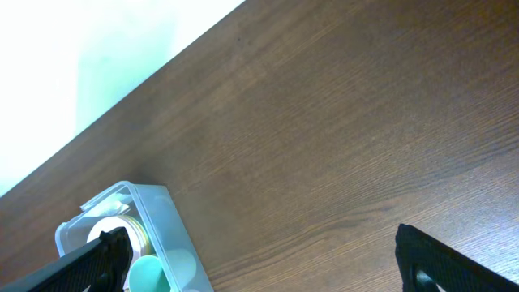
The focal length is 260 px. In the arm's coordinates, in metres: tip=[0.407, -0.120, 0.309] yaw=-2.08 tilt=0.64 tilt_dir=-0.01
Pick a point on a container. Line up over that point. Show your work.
Container: pixel (139, 201)
Where the gripper would land: (328, 194)
Gap right in the picture ≈ -0.270 m
Gap up in the picture ≈ -0.015 m
Picture right, in the arm's axes = (cos(yaw), sin(yaw)) = (cos(-2.08), sin(-2.08)) = (-0.487, -0.873)
Picture up, in the arm's axes = (-sin(yaw), cos(yaw)) = (0.873, -0.487)
Move = gap right × picture right + gap up × picture up = -0.270 × (-0.487, -0.873) + (-0.015) × (0.873, -0.487) = (0.118, 0.243) m
Goal = tip + move = (0.407, -0.120) + (0.118, 0.243) = (0.525, 0.123) m
Distance to move = √(0.118² + 0.243²) = 0.270 m
Already lined up (within 0.02 m)? 0.270 ≥ 0.02, so no
